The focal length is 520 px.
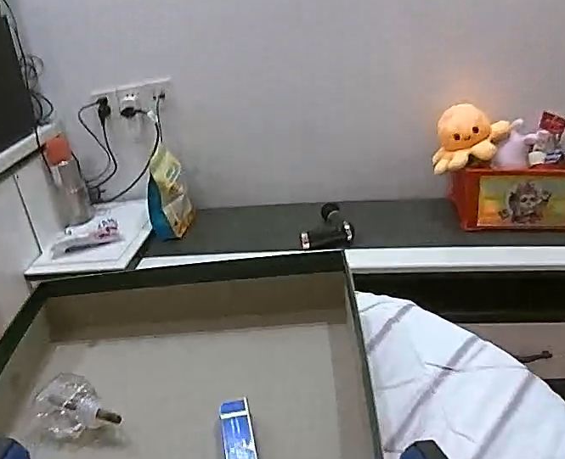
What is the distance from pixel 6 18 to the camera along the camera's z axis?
4.043 feet

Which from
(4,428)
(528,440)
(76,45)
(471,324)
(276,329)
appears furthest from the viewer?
(76,45)

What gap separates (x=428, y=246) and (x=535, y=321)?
308 millimetres

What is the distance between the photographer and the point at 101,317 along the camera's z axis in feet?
1.497

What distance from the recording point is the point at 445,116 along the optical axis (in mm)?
1226

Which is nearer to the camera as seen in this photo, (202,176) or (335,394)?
(335,394)

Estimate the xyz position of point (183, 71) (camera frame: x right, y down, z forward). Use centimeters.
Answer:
(-25.4, -43.3, 136.2)

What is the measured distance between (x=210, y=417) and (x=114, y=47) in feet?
4.117

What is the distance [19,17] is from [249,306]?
132.7 cm

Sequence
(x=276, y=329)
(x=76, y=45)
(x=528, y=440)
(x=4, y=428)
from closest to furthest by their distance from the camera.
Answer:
(x=528, y=440) < (x=4, y=428) < (x=276, y=329) < (x=76, y=45)

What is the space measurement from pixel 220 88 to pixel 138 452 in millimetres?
1182

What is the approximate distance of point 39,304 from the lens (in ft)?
1.440

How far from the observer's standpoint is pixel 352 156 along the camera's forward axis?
1.413 m

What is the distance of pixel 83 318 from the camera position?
45.6cm

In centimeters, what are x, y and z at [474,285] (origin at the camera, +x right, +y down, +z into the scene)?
(43.2, 11.3, 111.8)

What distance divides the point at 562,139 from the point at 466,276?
0.567 metres

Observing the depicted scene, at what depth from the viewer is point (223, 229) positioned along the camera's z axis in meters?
1.367

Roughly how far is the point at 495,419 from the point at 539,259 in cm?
88.1

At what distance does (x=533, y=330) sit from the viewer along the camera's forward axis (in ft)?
3.662

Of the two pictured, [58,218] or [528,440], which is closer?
[528,440]

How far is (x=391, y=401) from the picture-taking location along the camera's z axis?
34.8 centimetres

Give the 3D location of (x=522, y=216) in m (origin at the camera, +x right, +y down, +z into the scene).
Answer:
(0.590, -0.048, 1.193)

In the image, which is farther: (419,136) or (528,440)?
(419,136)
